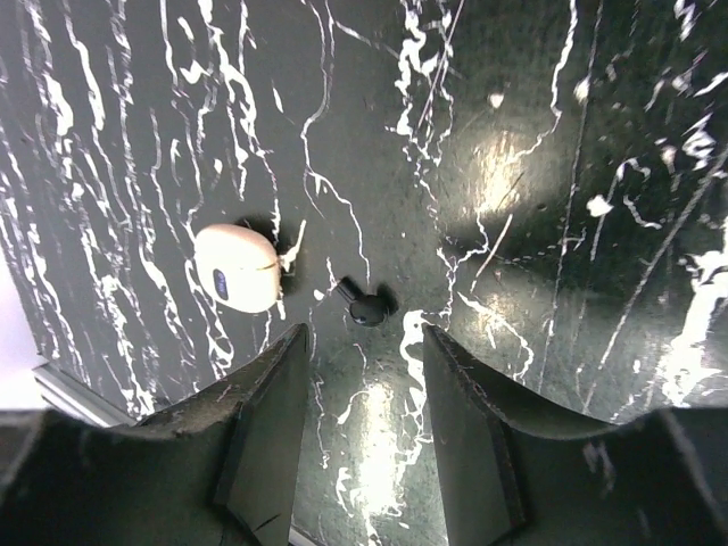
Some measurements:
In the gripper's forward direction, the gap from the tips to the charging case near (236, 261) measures 7.0 centimetres.
